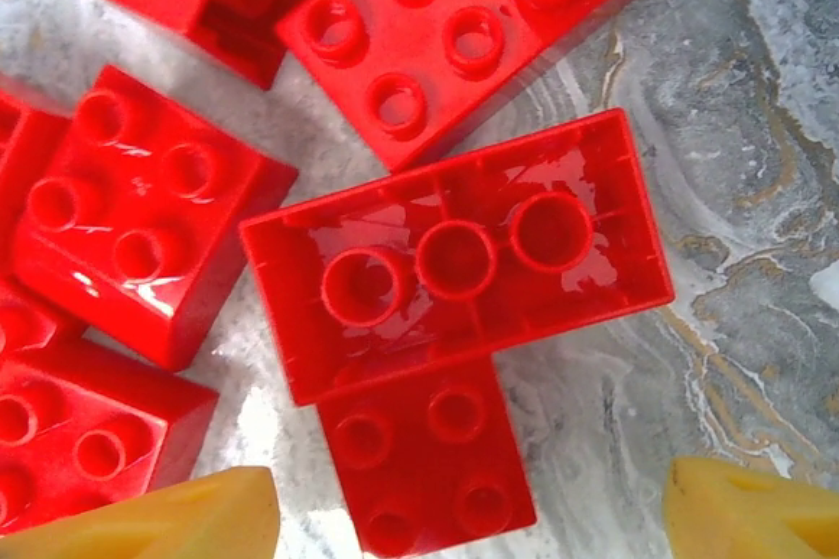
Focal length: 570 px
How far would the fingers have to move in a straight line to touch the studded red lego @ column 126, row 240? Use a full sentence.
The gap between the jaw tips and the studded red lego @ column 126, row 240 is about 70 mm.
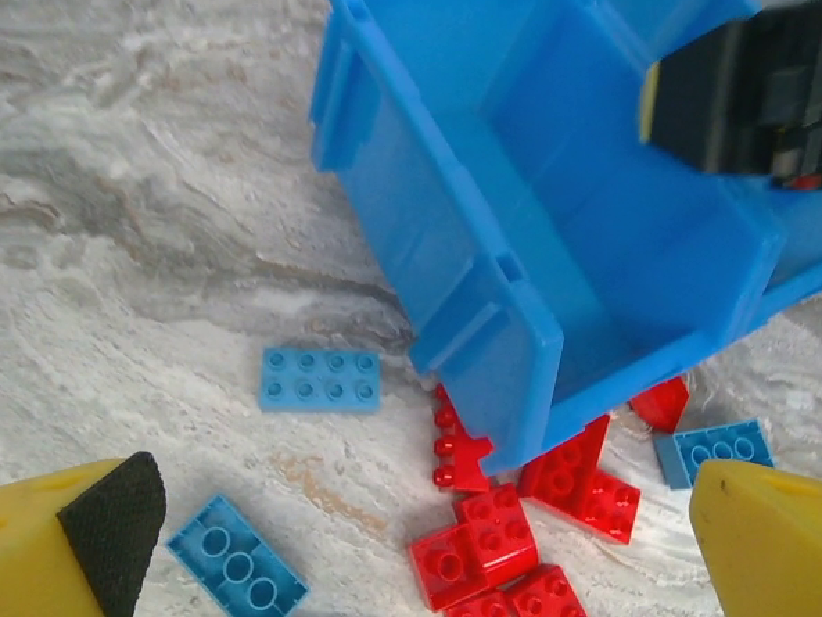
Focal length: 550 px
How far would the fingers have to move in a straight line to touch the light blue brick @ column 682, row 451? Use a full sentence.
The gap between the jaw tips and the light blue brick @ column 682, row 451 is about 289 mm.
